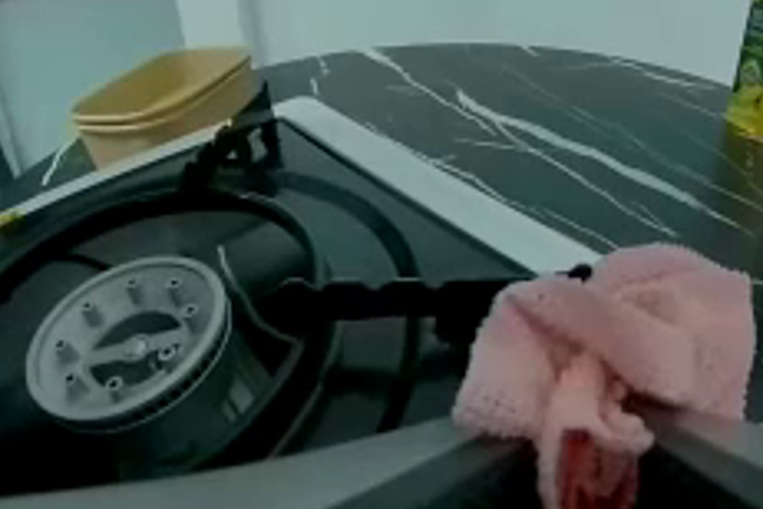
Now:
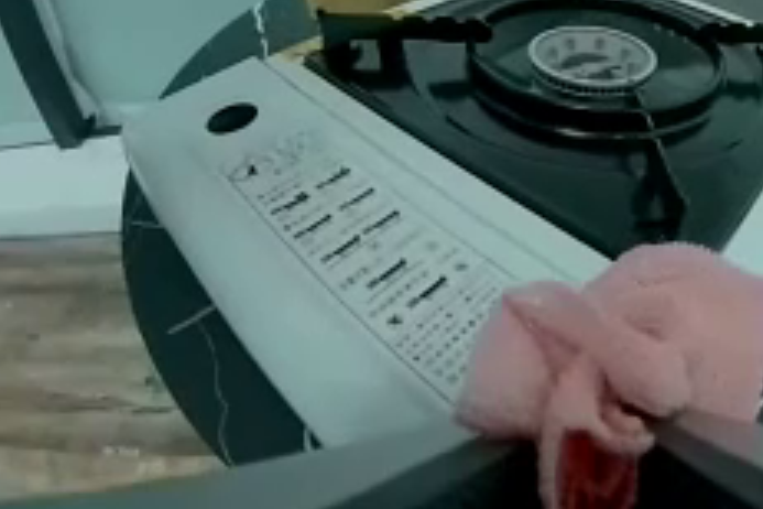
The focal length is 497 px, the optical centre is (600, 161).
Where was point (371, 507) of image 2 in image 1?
on the gripper
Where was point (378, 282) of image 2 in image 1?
out of view
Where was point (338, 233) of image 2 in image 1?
out of view
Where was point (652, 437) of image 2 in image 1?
on the gripper
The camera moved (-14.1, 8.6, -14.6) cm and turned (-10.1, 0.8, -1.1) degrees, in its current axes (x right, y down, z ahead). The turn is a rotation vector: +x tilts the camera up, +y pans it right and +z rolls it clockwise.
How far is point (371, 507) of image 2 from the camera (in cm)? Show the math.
In image 1: it moves with the camera, so can't triangulate
Depth by eye ≈ 5.9 cm
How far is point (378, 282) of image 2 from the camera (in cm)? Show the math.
In image 1: out of view, so can't triangulate
Depth by eye ≈ 13.7 cm
